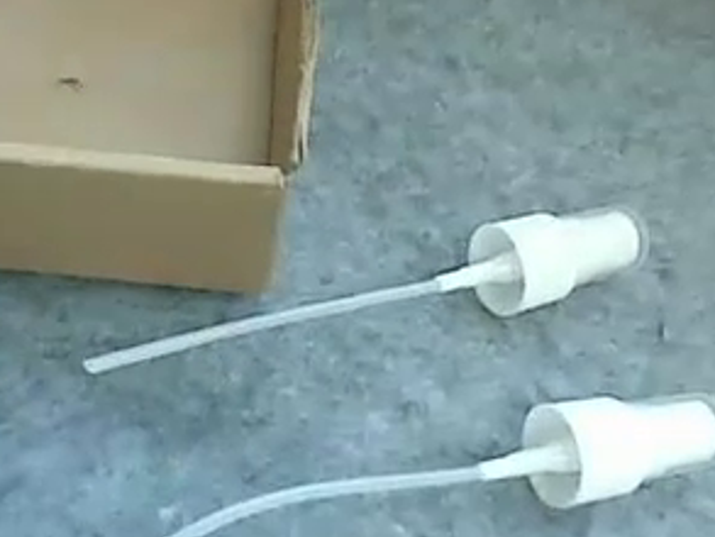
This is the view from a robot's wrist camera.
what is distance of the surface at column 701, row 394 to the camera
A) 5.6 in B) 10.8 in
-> B
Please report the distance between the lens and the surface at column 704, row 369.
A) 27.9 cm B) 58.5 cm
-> A
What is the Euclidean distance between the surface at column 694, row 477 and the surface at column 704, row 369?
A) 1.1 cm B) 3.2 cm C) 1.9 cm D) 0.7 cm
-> B
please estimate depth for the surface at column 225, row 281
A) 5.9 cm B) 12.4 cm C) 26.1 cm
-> C
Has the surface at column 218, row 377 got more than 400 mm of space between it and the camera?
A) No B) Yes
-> A
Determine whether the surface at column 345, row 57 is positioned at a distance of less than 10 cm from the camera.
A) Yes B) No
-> B
